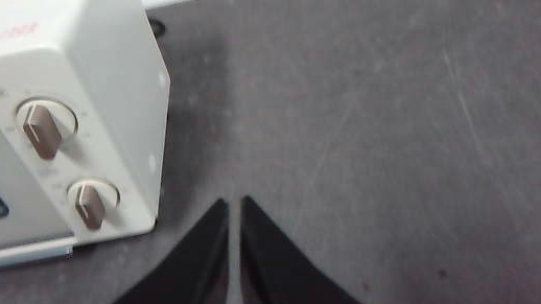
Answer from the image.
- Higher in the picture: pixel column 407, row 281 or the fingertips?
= the fingertips
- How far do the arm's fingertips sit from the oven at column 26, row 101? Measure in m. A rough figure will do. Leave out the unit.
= 0.20
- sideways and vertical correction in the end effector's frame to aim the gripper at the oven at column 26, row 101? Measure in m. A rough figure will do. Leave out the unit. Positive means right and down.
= (-0.12, 0.03)
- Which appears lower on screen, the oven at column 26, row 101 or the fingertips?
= the fingertips
